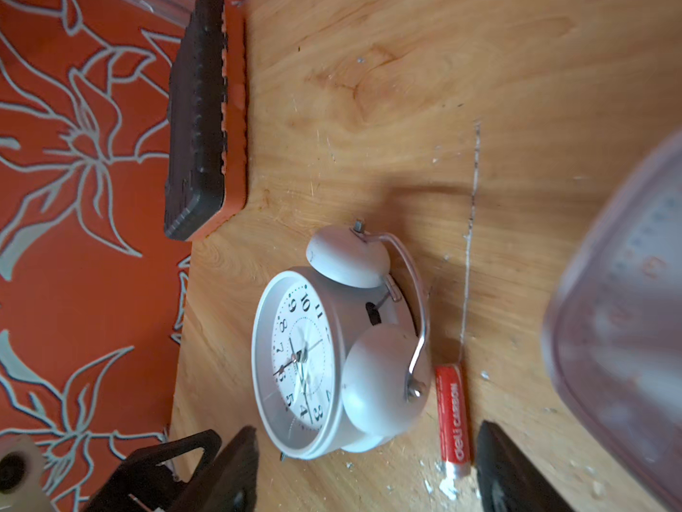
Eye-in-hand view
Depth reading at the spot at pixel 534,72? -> About 5.5 inches
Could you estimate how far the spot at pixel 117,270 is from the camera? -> About 23.9 inches
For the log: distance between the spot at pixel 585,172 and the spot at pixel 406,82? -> About 4.9 inches
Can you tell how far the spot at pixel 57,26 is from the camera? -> About 20.2 inches
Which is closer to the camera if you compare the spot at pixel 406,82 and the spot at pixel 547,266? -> The spot at pixel 547,266
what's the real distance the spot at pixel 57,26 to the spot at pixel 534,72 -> About 26.2 inches
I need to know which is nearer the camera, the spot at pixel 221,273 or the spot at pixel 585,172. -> The spot at pixel 585,172
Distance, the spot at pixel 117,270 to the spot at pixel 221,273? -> About 10.2 inches
